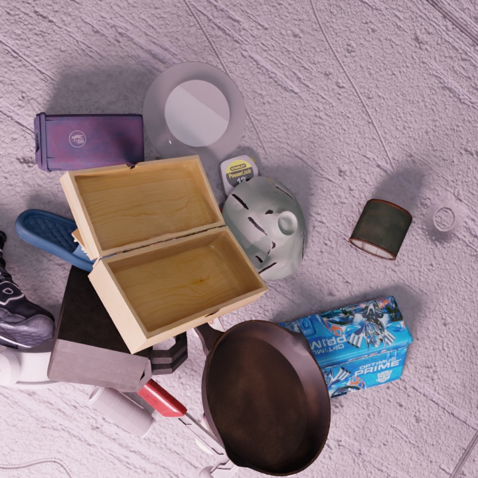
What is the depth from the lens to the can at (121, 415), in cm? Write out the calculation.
Opposite edges: (92, 392), (150, 428)
Physical size across the line of sight ≈ 10.9 cm
Size in the image = √((150 - 92)² + (428 - 392)²) = 68 px
Focal length ≈ 610 px
Distance from the camera = focal length · physical size / size in the image = 610 · 10.9 / 68 = 97.8 cm
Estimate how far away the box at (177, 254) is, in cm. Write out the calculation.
Opposite edges: (119, 164), (199, 325)
Physical size across the line of sight ≈ 25.7 cm
Size in the image = √((199 - 119)² + (325 - 164)²) = 180 px
Distance from the camera = focal length · physical size / size in the image = 610 · 25.7 / 180 = 87.1 cm
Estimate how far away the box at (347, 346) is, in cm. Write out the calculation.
Opposite edges: (284, 327), (394, 298)
Physical size across the line of sight ≈ 19.4 cm
Size in the image = √((394 - 284)² + (327 - 298)²) = 114 px
Distance from the camera = focal length · physical size / size in the image = 610 · 19.4 / 114 = 103.8 cm
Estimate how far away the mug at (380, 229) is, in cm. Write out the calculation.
Opposite edges: (392, 202), (370, 254)
Physical size across the line of sight ≈ 9.7 cm
Size in the image = √((392 - 370)² + (254 - 202)²) = 56 px
Distance from the camera = focal length · physical size / size in the image = 610 · 9.7 / 56 = 105.7 cm
